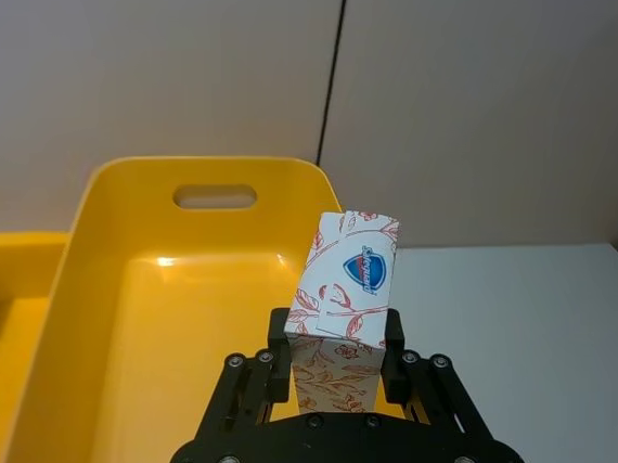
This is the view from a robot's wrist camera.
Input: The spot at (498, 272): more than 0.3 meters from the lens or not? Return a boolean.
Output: true
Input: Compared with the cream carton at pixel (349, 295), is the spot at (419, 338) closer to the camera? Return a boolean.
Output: false
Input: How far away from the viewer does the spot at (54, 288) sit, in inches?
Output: Looks like 10.2 inches.
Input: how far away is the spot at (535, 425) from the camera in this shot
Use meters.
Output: Around 0.370 meters.
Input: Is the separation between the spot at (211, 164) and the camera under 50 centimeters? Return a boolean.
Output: true
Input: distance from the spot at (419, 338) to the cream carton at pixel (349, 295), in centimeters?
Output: Just about 29.3 centimeters.
